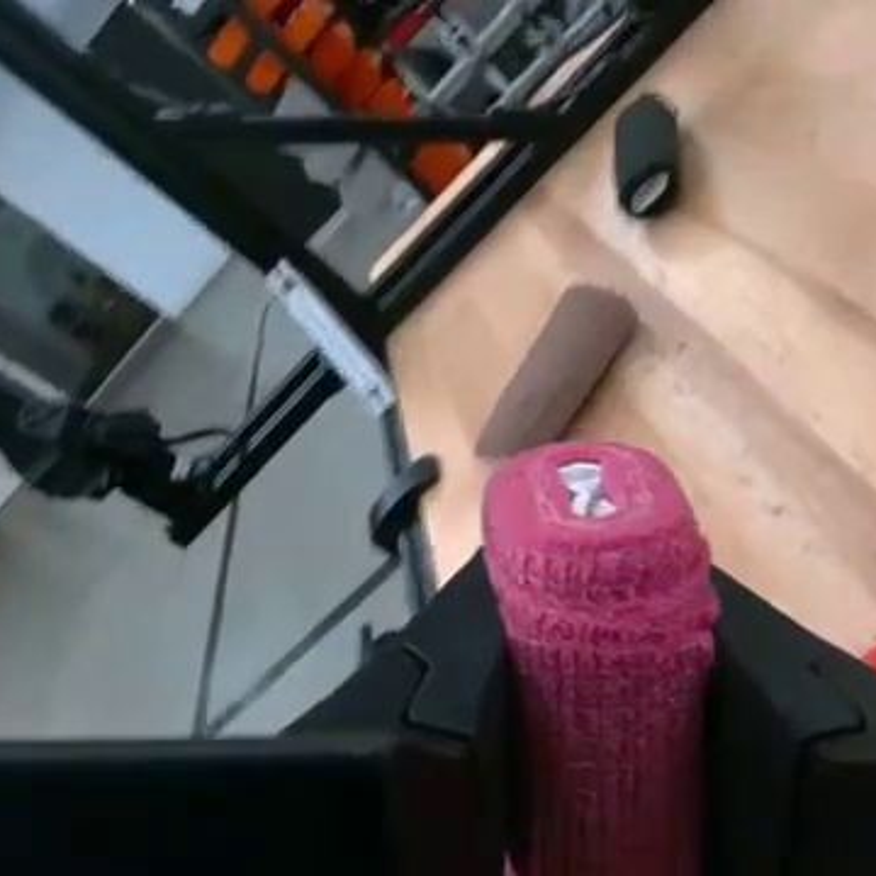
Physically, the brown roll located at [592, 319] is about 10.2 cm in length.
Side to side, the width of the brown roll located at [592, 319] is about 3.8 cm.
